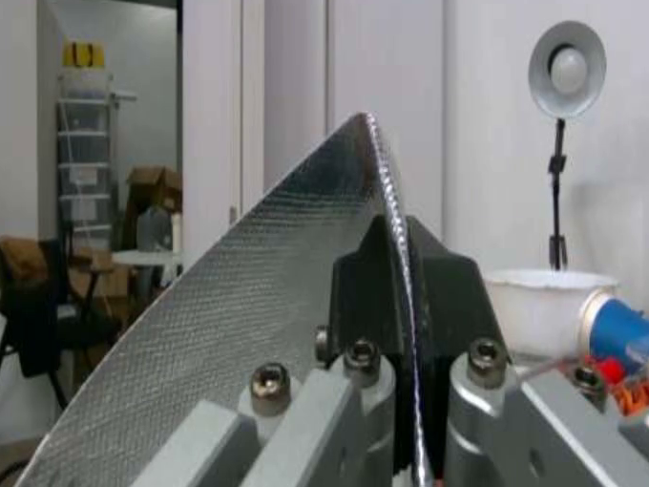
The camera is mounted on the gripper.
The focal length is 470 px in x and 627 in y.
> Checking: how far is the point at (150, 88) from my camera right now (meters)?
5.17 m.
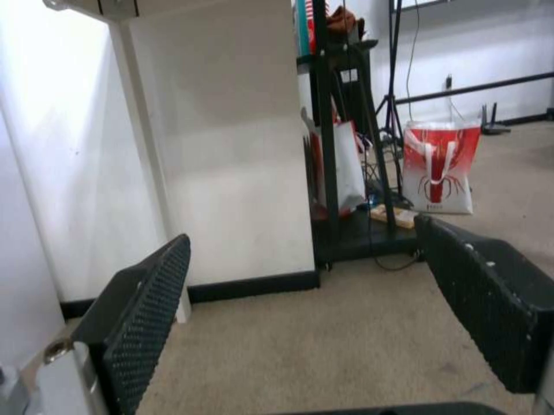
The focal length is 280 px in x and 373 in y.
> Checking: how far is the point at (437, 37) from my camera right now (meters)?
2.62 m.
